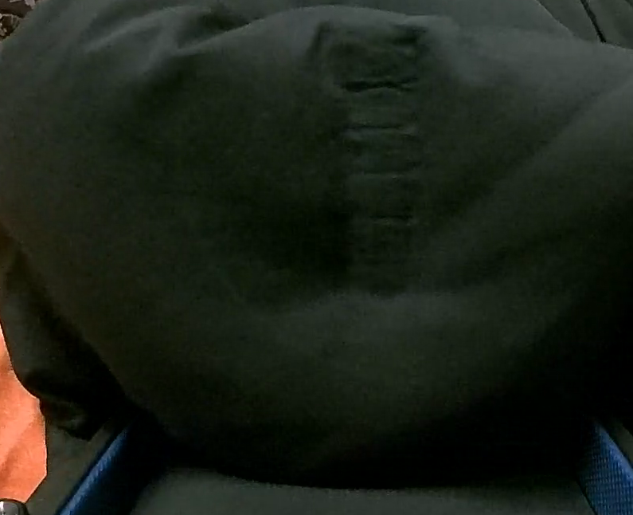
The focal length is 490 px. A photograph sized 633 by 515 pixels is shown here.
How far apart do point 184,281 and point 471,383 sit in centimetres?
4.6

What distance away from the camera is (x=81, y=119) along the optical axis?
6.8cm

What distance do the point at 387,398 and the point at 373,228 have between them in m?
0.025

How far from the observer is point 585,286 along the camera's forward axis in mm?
66

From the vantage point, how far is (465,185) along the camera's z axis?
6.9 cm

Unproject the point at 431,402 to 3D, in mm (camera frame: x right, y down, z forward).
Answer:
(17, 22, 70)

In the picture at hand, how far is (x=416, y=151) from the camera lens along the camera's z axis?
0.069 m

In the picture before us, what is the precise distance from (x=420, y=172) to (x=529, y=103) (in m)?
0.020

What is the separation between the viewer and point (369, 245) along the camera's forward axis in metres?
0.073

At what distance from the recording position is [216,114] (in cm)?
6.9

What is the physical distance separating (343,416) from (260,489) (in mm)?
23

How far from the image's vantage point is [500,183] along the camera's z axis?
67mm

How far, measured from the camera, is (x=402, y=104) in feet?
0.226

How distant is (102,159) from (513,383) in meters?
0.072

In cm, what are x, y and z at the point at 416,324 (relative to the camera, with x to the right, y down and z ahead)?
(1.5, 1.0, 7.0)

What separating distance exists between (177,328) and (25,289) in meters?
0.040

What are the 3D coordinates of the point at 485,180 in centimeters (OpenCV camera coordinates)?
(2.4, -1.1, 6.8)

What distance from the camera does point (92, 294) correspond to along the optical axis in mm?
75
